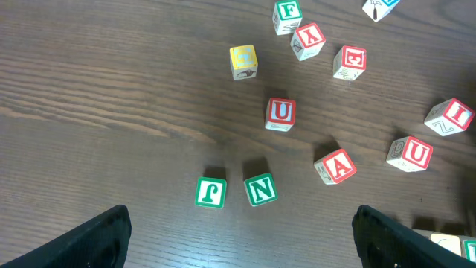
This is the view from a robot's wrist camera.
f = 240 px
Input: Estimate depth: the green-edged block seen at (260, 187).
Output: 25.7 centimetres.
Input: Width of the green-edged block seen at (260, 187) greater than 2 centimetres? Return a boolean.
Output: True
